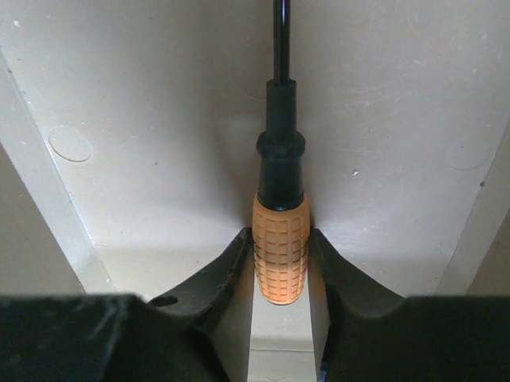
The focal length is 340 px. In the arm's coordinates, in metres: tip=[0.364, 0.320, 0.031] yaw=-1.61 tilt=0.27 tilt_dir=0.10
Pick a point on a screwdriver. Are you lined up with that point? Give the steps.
Screwdriver: at (281, 220)
Going straight down, the gripper lands at: (284, 233)
Gap right in the picture: about 0.000 m
Gap up in the picture: about 0.022 m
Picture right, in the arm's axes = (cos(yaw), sin(yaw)) = (cos(-1.61), sin(-1.61)) = (-0.039, -0.999)
Picture up, in the arm's axes = (-sin(yaw), cos(yaw)) = (0.999, -0.039)
Move = gap right * picture right + gap up * picture up = 0.000 * (-0.039, -0.999) + 0.022 * (0.999, -0.039) = (0.022, -0.001) m
Goal = tip + move = (0.364, 0.320) + (0.022, -0.001) = (0.386, 0.319) m
Length of the move = sqrt(0.022^2 + (-0.001)^2) = 0.022 m
Lined up (within 0.02 m)? 0.022 >= 0.02, so no
